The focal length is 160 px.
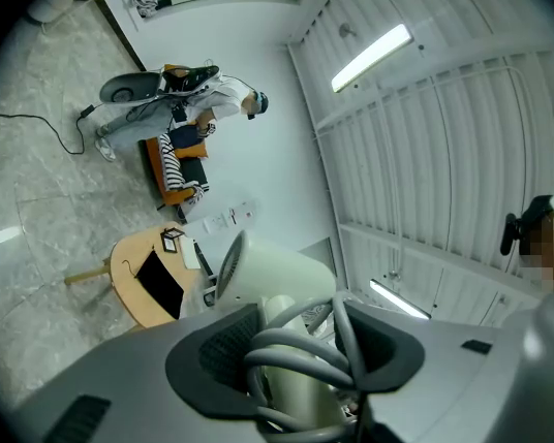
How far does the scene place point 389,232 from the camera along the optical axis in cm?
194.4

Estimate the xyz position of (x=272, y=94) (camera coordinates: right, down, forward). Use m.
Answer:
(-0.133, -2.192, 2.293)

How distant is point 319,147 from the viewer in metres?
2.566

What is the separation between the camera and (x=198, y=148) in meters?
2.138

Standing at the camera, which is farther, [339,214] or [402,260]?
[339,214]

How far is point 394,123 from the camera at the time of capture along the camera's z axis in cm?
131.6

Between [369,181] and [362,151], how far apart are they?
1.492ft

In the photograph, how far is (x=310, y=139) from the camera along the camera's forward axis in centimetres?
262.6

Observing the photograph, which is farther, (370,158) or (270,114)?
(270,114)

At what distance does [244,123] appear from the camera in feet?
7.579

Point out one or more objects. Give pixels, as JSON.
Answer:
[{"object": "white hair dryer", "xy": [278, 270]}, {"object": "table", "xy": [122, 263]}]

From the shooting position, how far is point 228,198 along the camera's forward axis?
98.17 inches

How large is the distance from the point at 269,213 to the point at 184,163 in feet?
5.057

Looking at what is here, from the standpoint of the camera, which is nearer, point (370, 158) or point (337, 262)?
point (370, 158)

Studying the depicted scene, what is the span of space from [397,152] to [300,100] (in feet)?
6.472

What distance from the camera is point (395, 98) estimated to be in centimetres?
115.4

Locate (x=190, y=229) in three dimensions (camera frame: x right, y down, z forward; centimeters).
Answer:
(-123.2, 10.7, 210.9)

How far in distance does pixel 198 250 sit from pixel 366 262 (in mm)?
3106
